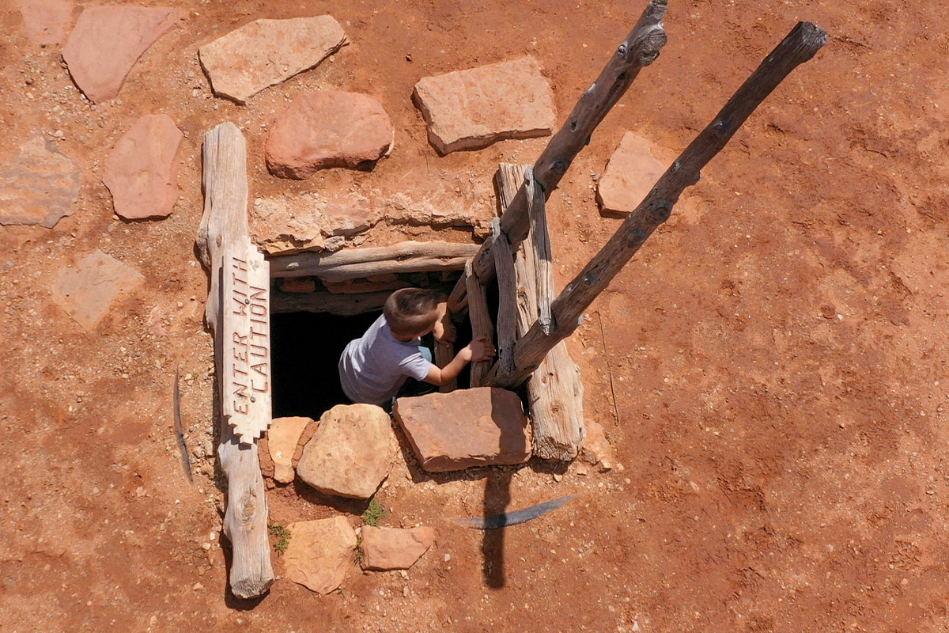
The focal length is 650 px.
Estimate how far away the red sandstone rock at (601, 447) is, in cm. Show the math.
Endpoints: (586, 421), (609, 470)
True span ≈ 35.7 cm
Span in the image = √((609 − 586)² + (470 − 421)²) = 54 px
Depth = focal length × true span / span in the image = 650 × 35.7 / 54 = 429.7 cm
